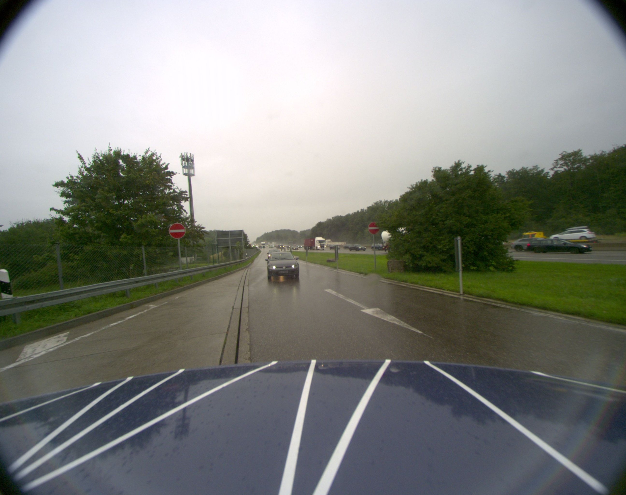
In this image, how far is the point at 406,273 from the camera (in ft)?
35.8

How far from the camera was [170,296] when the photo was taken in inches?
326

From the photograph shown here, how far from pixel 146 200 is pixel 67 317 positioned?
11865 millimetres

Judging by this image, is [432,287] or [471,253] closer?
[432,287]

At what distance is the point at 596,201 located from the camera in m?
71.6

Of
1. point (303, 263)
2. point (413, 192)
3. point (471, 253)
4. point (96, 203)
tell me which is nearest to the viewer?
point (471, 253)

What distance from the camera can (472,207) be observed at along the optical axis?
31.5ft

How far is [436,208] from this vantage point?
10.9 m

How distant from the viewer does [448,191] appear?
36.9 feet

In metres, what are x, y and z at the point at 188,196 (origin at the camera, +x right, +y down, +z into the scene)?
(-9.82, -4.13, 17.17)

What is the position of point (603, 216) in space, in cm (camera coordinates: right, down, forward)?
(7209, -837, 5473)

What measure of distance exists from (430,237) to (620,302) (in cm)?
565

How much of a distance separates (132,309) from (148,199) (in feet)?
39.0

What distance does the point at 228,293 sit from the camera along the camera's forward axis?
8834 mm

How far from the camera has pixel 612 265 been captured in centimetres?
1205

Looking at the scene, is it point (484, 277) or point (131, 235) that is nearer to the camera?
point (484, 277)

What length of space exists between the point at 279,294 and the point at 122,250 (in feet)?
38.8

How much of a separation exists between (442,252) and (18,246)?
102m

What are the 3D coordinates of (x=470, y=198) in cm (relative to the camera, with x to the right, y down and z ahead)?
(650, -215, 916)

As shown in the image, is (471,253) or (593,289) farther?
(471,253)

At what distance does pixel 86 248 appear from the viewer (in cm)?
1359

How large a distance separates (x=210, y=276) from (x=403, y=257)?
11.1m

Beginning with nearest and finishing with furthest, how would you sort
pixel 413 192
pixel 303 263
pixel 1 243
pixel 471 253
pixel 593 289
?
pixel 593 289
pixel 471 253
pixel 413 192
pixel 303 263
pixel 1 243
